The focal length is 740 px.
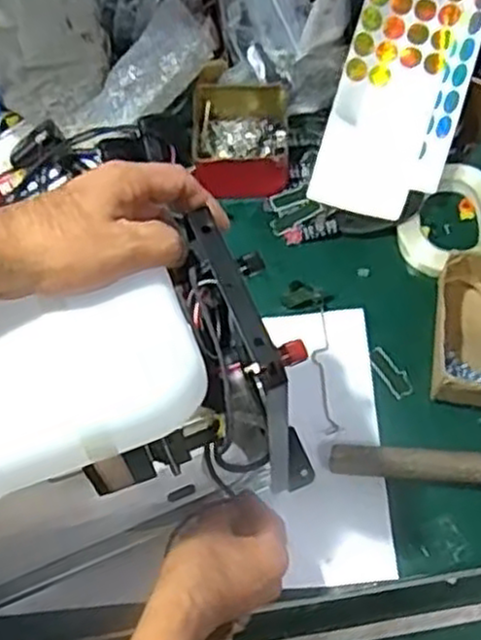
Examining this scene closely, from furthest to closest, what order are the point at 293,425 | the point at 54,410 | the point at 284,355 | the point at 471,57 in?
the point at 471,57
the point at 293,425
the point at 284,355
the point at 54,410

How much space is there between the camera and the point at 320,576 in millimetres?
621

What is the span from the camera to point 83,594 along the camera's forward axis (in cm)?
62.3

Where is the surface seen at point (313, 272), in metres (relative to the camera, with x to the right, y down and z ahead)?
(0.075, -0.043, 0.765)

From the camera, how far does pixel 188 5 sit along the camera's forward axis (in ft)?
2.819

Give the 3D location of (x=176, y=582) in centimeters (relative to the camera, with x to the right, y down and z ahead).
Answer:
(-4.5, 18.2, 48.9)

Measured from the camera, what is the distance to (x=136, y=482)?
0.495 metres

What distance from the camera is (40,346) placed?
45.2 cm

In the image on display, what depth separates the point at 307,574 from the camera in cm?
62.2

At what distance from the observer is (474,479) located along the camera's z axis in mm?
626

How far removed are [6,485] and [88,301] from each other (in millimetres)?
120

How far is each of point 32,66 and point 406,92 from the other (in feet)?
1.268

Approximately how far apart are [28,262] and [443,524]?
419 mm

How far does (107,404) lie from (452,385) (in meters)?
0.344

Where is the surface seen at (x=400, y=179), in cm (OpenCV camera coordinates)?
(16.6, -13.9, 78.6)

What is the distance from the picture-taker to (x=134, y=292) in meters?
0.467

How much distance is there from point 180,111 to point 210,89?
4.0cm

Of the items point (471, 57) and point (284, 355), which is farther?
point (471, 57)

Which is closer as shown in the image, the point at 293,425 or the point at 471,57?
the point at 293,425

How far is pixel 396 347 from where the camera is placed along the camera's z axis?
73.2 centimetres

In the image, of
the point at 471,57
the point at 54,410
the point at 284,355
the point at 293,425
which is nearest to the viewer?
the point at 54,410

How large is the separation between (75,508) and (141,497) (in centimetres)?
5.2
